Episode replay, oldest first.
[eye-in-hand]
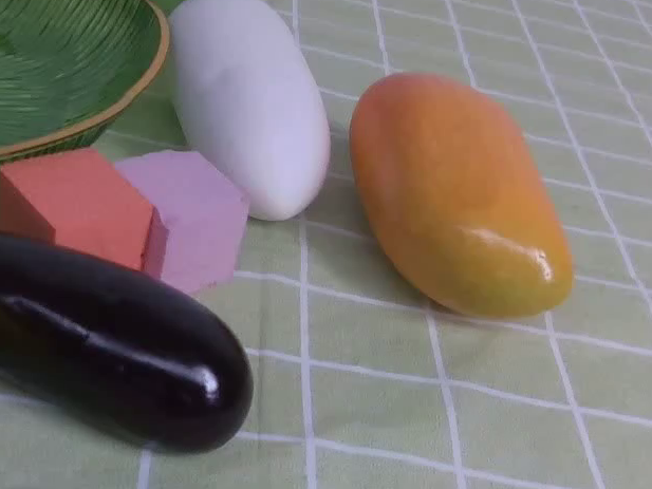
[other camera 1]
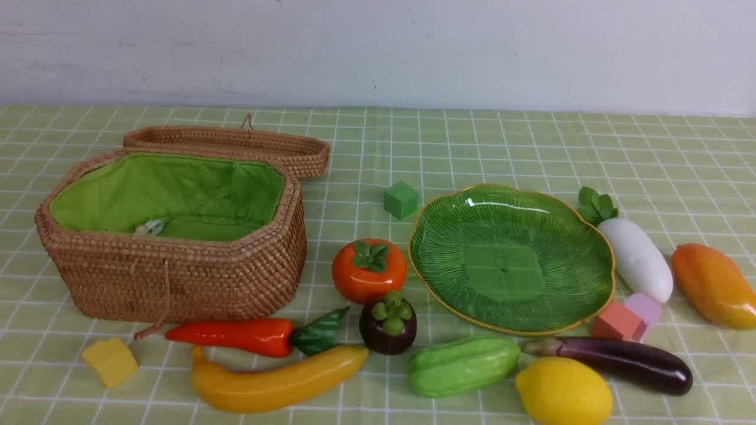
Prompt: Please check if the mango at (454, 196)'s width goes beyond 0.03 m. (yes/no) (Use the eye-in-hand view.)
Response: Yes

